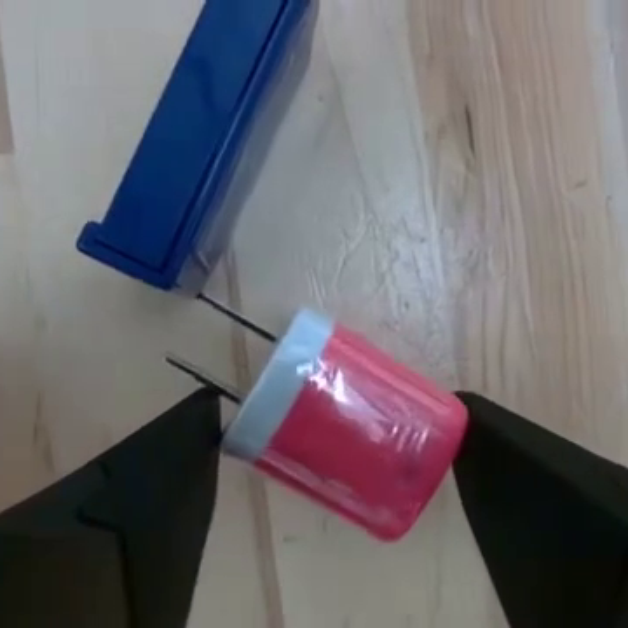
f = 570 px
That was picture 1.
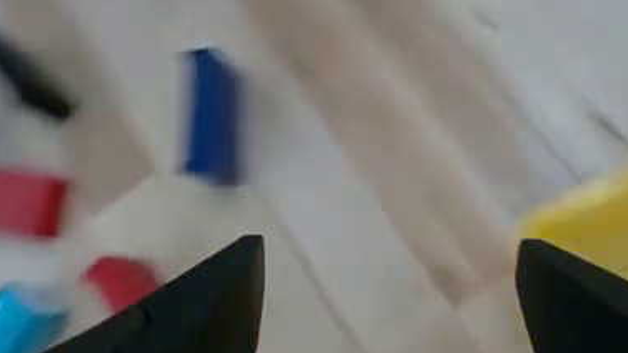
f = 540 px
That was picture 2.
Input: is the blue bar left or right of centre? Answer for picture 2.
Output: left
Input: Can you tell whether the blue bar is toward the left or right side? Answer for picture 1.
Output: left
